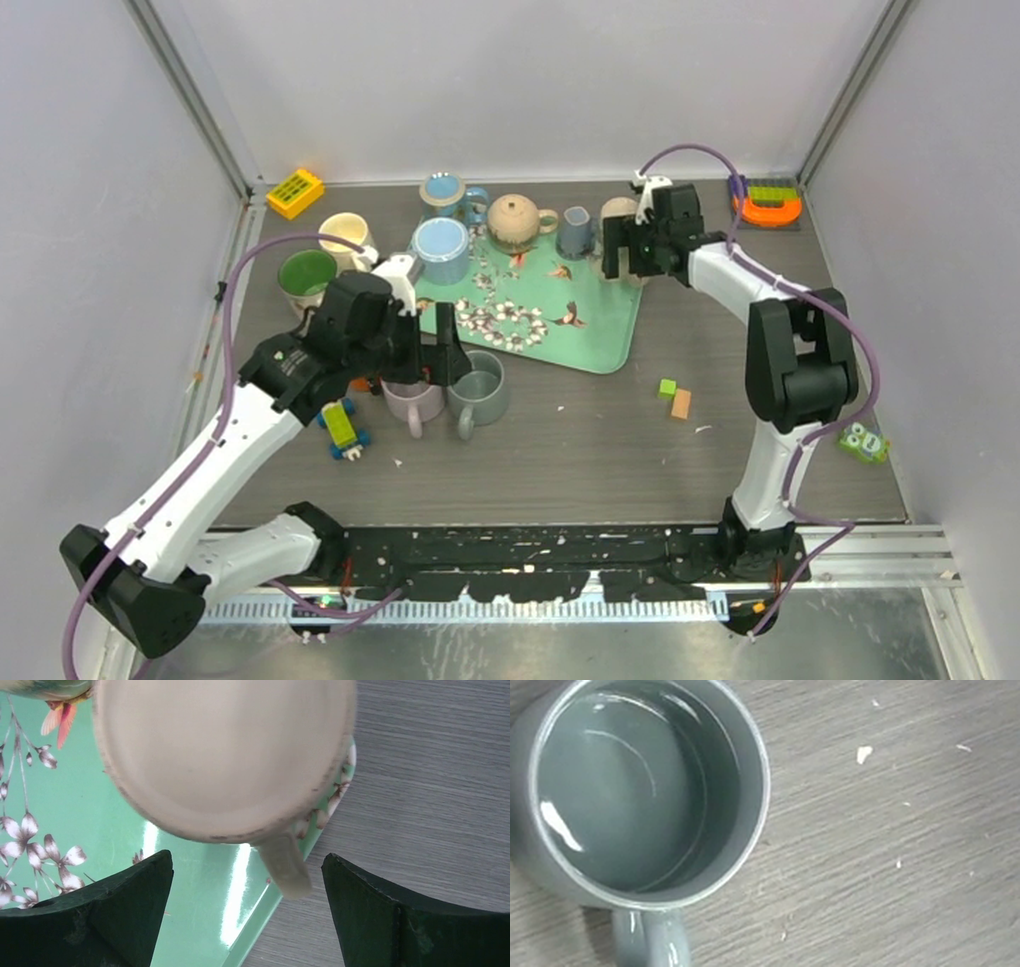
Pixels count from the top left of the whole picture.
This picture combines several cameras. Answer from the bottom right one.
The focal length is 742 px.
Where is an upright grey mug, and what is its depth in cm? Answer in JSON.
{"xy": [633, 780], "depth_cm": 34.4}
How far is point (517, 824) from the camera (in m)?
0.269
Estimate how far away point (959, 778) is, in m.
0.414
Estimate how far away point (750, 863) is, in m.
0.373
